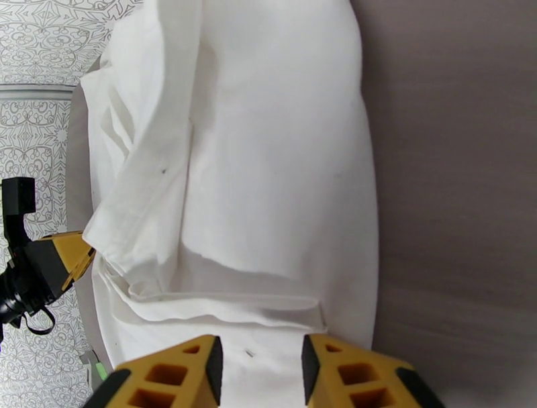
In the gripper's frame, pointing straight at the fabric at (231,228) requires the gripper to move up.
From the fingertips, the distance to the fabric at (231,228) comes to 5.3 cm.
